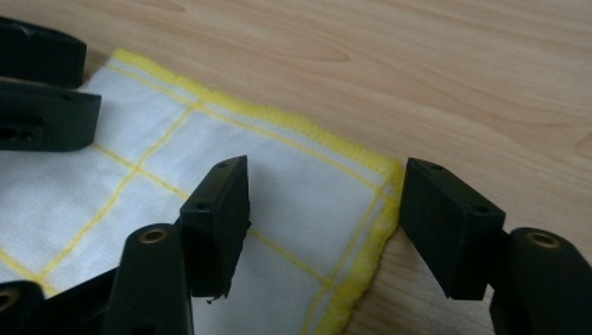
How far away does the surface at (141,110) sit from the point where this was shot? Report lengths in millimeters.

Maybe 133 mm.

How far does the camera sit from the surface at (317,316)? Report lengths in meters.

Roughly 0.097 m from the viewpoint.

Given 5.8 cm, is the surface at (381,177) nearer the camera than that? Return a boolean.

False

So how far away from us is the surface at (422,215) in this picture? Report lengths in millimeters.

Approximately 83 mm.

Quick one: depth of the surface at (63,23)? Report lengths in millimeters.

Maybe 170 mm.

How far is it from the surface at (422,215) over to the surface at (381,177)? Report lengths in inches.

About 1.4 in apart.

